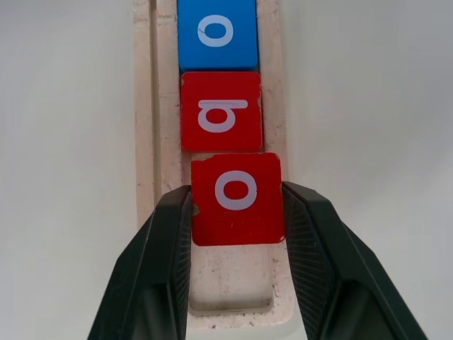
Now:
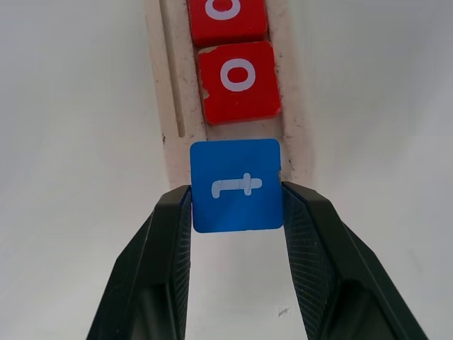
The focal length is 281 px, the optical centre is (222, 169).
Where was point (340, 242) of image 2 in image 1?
on the gripper
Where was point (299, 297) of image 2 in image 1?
on the gripper
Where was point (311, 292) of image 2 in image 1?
on the gripper
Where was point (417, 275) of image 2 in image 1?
out of view
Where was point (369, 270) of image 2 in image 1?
on the gripper
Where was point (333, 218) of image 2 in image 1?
on the gripper
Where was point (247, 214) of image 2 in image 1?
out of view
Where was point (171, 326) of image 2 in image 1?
on the gripper
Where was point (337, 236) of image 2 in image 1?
on the gripper
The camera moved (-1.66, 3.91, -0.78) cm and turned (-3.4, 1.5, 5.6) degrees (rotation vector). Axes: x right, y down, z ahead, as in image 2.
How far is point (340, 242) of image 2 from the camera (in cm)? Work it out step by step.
In image 1: it moves with the camera, so can't triangulate
Depth by eye: about 6.3 cm
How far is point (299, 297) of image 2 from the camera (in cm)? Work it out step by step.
In image 1: it moves with the camera, so can't triangulate
Depth by eye: about 8.2 cm
